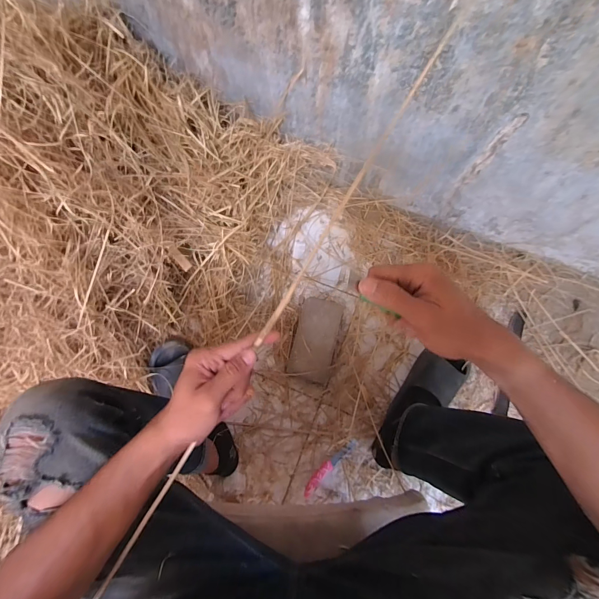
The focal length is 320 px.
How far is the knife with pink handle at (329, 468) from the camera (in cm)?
78.9
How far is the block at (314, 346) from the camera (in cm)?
83.0
